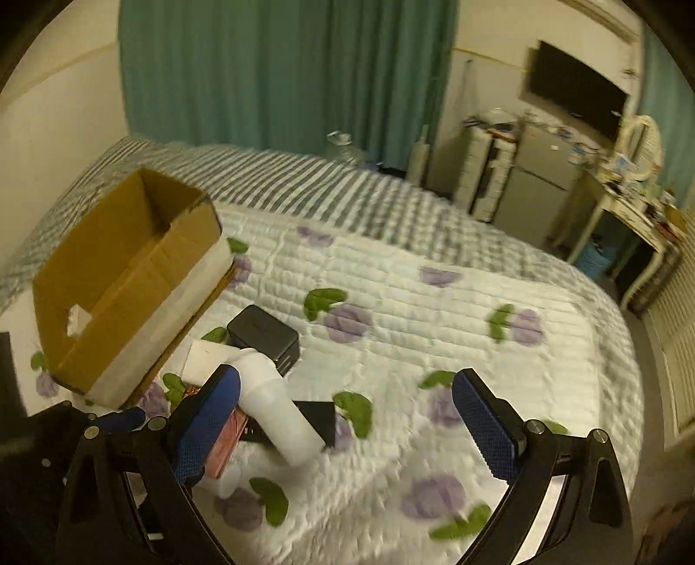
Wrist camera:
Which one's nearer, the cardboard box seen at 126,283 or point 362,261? the cardboard box seen at 126,283
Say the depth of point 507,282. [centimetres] approximately 26 cm
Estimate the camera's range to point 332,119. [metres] approximately 1.88 m
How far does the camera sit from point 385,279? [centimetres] approximately 27 cm
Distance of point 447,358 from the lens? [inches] approximately 10 in
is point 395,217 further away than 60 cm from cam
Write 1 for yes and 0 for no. 0
